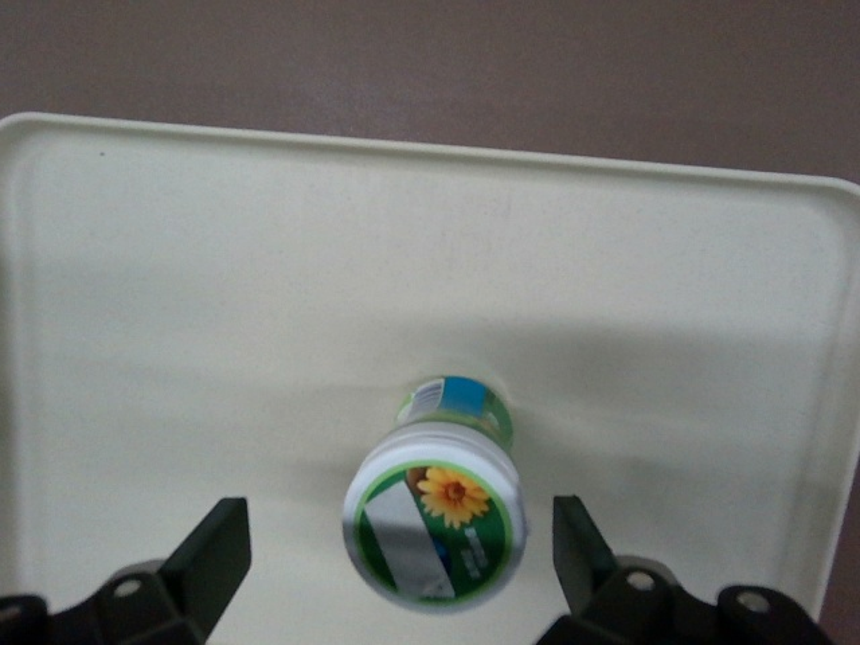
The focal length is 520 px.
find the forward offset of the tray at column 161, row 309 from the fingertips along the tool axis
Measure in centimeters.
8.9 centimeters.

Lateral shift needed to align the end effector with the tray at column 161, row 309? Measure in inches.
Left by 4.6 inches.

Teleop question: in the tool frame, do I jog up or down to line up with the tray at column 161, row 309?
Up.

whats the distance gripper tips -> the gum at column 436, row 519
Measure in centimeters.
1.6 centimeters.

